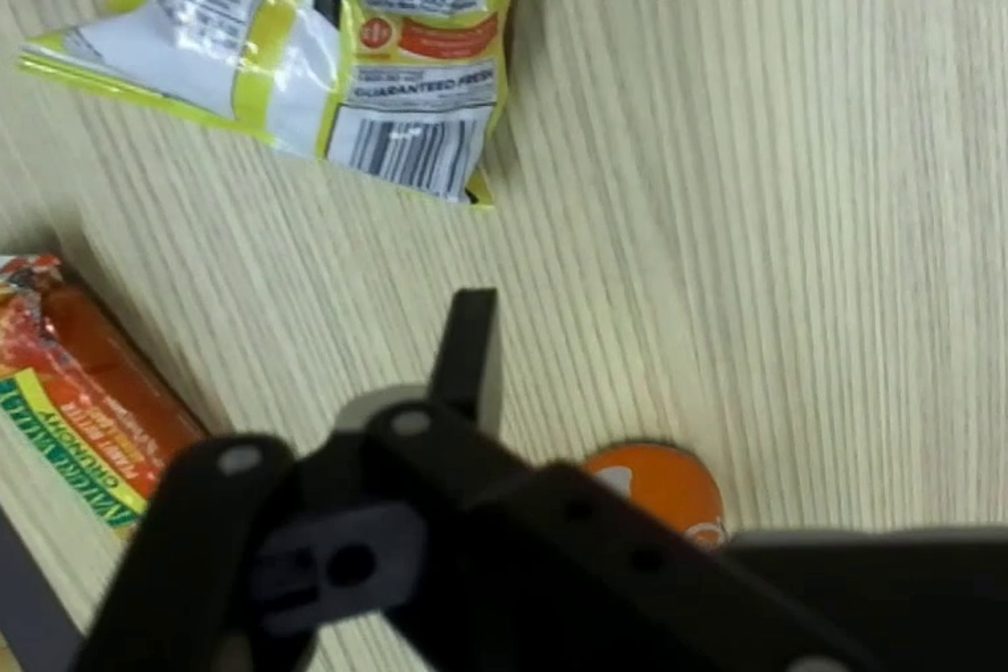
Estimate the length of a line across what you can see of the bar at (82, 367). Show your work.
True size ≈ 4.3 cm
Edge pixels: (16, 424), (123, 334)
Size in pixels = √((123 − 16)² + (424 − 334)²) = 140 px
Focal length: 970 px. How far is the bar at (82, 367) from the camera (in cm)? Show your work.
Distance = focal length × true size ÷ size in pixels = 970 × 4.3 ÷ 140 = 29.8 cm
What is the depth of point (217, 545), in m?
0.092
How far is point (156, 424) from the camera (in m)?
0.319
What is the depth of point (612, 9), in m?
0.272
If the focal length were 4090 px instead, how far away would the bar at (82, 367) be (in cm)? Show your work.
Distance = focal length × true size ÷ size in pixels = 4090 × 4.3 ÷ 140 = 125.6 cm
